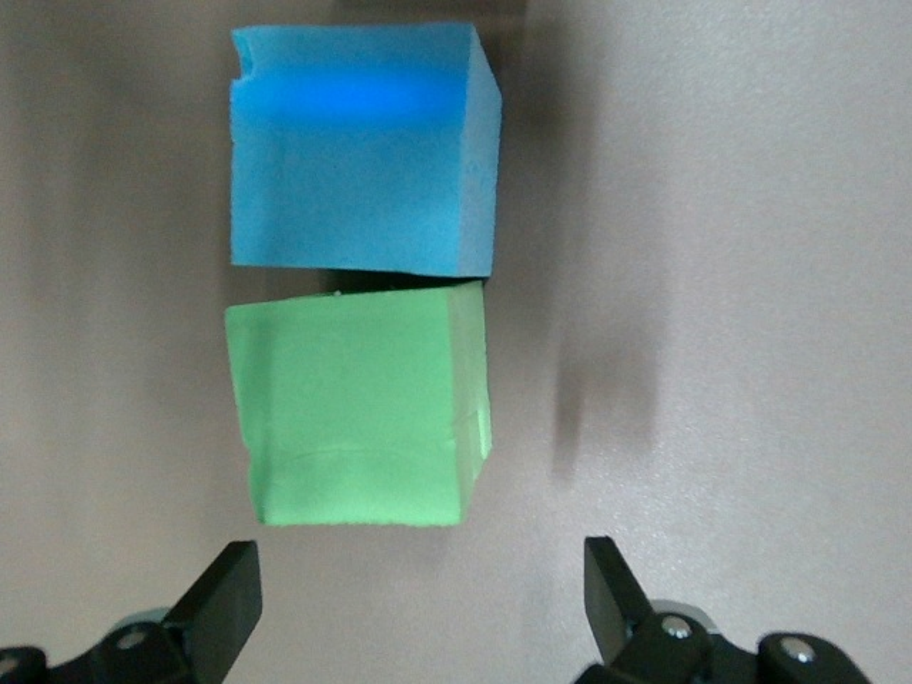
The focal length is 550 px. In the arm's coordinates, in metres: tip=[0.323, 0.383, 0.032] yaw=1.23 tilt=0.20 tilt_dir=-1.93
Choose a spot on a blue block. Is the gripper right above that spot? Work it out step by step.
Blue block: pixel (365, 127)
Where the gripper would land: (449, 495)
Error right in the picture ≈ -0.006 m
Error up in the picture ≈ 0.115 m
Picture right, in the arm's axes = (cos(yaw), sin(yaw)) = (cos(1.23), sin(1.23)) = (0.334, 0.942)
Picture up, in the arm's axes = (-sin(yaw), cos(yaw)) = (-0.942, 0.334)
Move = error right × picture right + error up × picture up = -0.006 × (0.334, 0.942) + 0.115 × (-0.942, 0.334) = (-0.110, 0.033) m
Target = tip + move = (0.323, 0.383) + (-0.110, 0.033) = (0.213, 0.416) m
Distance to move = √((-0.110)² + 0.033²) = 0.115 m
Lined up (within 0.02 m)? 0.115 ≥ 0.02, so no
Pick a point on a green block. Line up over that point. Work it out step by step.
Green block: pixel (362, 388)
Where the gripper would land: (449, 495)
Error right in the picture ≈ -0.008 m
Error up in the picture ≈ 0.052 m
Picture right, in the arm's axes = (cos(yaw), sin(yaw)) = (cos(1.23), sin(1.23)) = (0.334, 0.942)
Picture up, in the arm's axes = (-sin(yaw), cos(yaw)) = (-0.942, 0.334)
Move = error right × picture right + error up × picture up = -0.008 × (0.334, 0.942) + 0.052 × (-0.942, 0.334) = (-0.052, 0.010) m
Target = tip + move = (0.323, 0.383) + (-0.052, 0.010) = (0.271, 0.393) m
Distance to move = √((-0.052)² + 0.010²) = 0.053 m
Lined up to begin with (within 0.02 m)? 0.053 ≥ 0.02, so no
